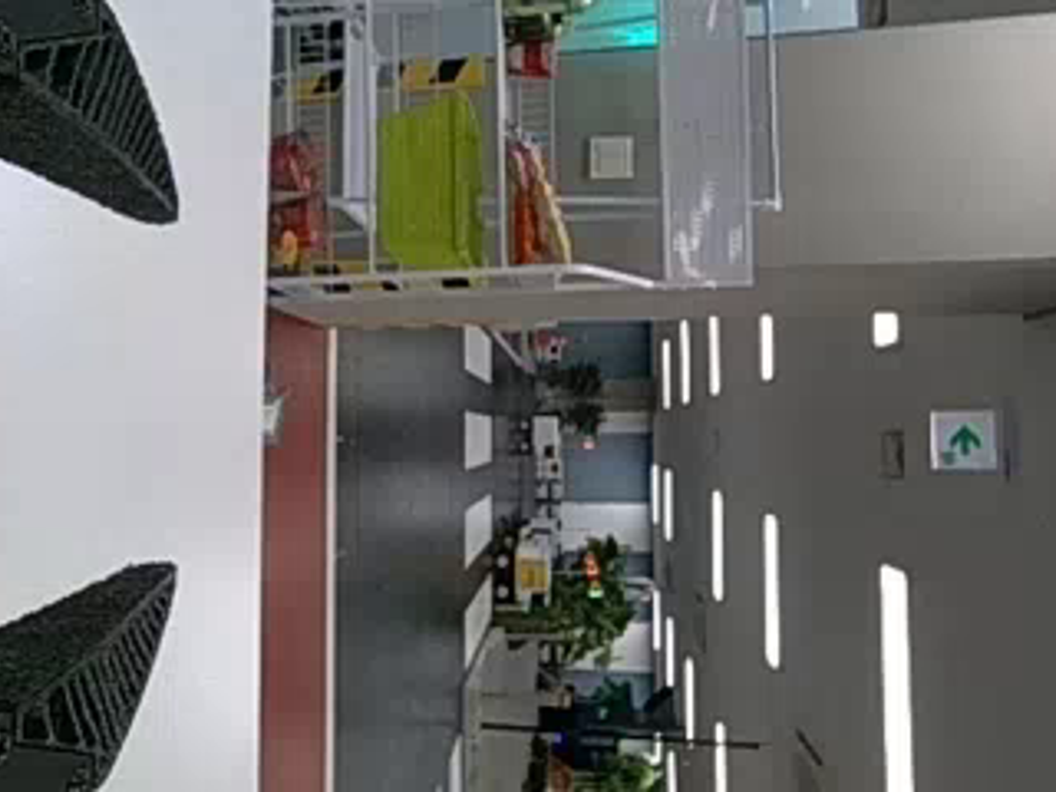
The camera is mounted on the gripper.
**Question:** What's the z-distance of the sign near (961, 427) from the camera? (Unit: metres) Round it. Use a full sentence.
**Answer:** The sign near (961, 427) lies at roughly 2.73 m from the camera.

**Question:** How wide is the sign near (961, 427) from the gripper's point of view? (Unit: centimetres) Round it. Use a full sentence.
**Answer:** Side to side, the width of the sign near (961, 427) is about 24 cm.

